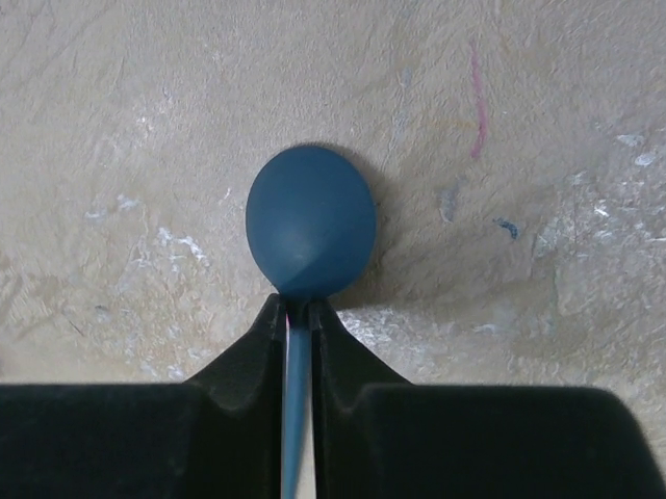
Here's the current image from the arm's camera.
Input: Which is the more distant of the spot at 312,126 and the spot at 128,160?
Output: the spot at 128,160
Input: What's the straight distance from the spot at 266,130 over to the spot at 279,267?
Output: 0.040 m
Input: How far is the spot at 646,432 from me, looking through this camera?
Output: 0.140 m
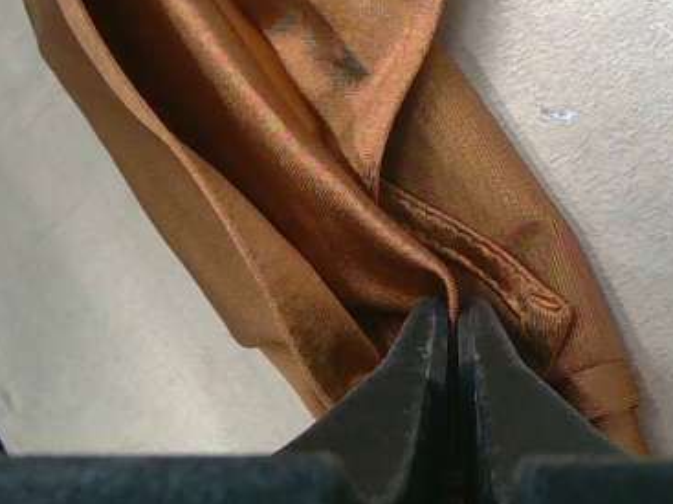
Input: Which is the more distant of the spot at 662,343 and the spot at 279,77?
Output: the spot at 279,77
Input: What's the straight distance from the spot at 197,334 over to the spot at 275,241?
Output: 0.070 m
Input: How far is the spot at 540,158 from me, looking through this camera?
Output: 0.144 m
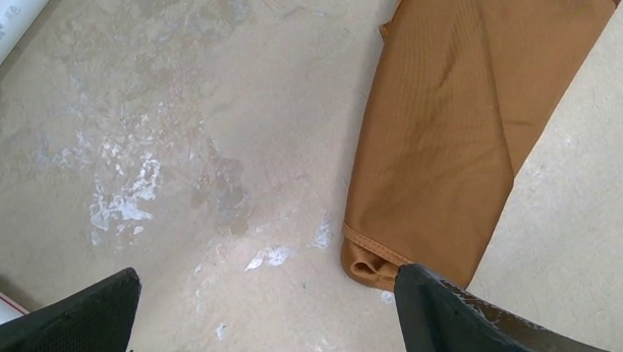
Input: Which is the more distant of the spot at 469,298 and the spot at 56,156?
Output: the spot at 56,156
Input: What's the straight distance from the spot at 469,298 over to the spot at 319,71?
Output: 0.238 m
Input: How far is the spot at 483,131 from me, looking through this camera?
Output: 0.309 m
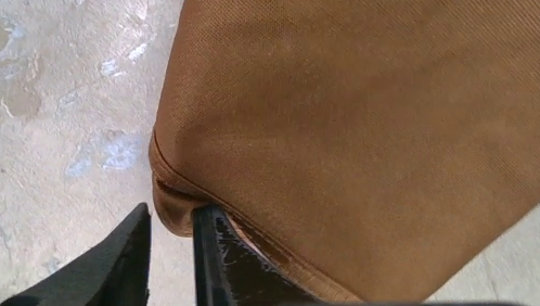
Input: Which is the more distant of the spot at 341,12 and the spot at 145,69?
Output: the spot at 145,69
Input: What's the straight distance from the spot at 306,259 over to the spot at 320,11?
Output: 0.071 m
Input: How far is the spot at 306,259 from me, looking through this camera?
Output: 0.138 m
